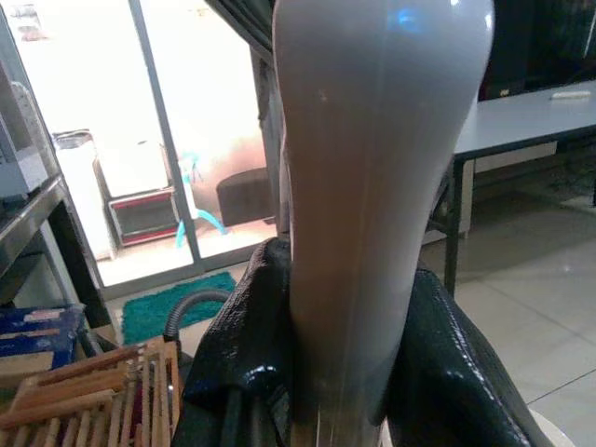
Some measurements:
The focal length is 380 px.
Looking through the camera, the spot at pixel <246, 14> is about 134.5 centimeters away.
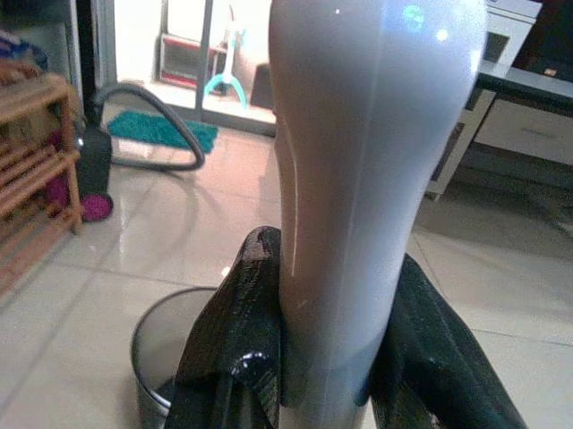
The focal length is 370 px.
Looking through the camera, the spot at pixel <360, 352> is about 6.2 centimeters away.
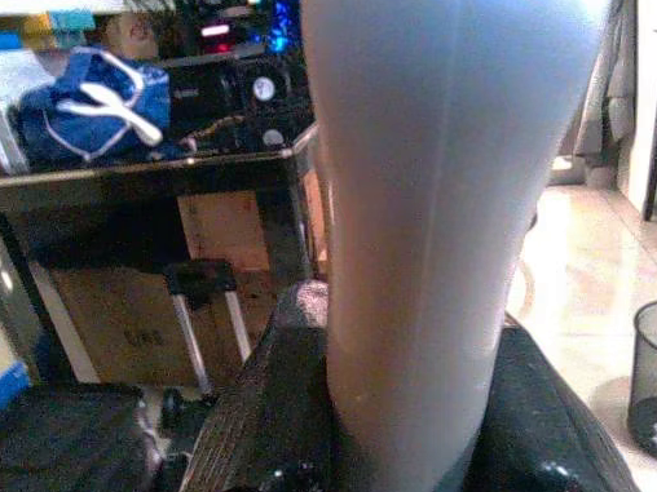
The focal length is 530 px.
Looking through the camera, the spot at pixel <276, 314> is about 7.6 centimeters away.
